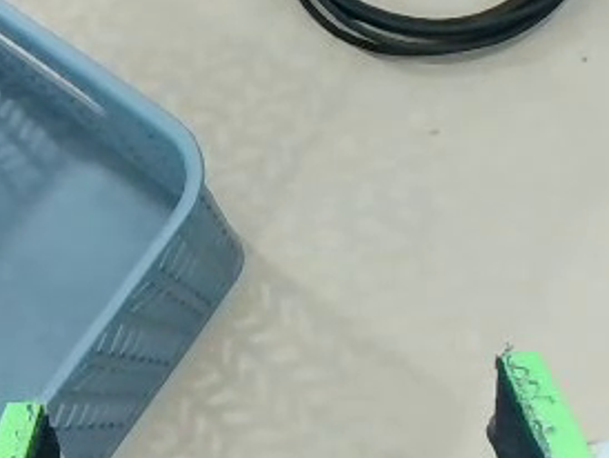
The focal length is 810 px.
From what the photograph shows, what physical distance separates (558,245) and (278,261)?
0.13 m

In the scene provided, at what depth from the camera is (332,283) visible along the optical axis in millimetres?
371

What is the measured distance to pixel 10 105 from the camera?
1.348 ft

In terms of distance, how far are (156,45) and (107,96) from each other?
152 millimetres

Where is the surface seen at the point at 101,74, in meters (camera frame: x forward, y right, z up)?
(0.265, -0.069, 0.052)

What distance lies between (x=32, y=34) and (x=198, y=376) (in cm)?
17.5

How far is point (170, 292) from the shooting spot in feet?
0.98

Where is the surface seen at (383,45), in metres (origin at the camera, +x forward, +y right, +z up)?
(0.384, 0.039, 0.089)

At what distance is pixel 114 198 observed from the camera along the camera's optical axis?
15.50 inches

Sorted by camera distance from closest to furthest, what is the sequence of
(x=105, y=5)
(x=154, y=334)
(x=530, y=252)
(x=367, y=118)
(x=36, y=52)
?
(x=36, y=52) → (x=154, y=334) → (x=530, y=252) → (x=367, y=118) → (x=105, y=5)

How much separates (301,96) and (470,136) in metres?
0.09

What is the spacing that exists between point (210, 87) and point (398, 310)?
0.15m

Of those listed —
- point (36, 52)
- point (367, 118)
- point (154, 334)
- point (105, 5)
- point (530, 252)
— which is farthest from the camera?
point (105, 5)

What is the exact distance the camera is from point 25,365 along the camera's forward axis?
38.1 cm

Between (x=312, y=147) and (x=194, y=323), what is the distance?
0.334ft

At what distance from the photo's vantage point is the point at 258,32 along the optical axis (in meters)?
0.40

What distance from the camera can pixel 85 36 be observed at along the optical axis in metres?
0.42

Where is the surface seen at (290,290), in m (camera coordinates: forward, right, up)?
(0.373, -0.007, -0.028)

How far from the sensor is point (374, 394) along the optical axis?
1.174 ft

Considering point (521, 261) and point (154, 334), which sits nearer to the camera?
point (154, 334)

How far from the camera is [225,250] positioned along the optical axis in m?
0.34

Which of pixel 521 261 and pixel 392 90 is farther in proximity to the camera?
pixel 392 90
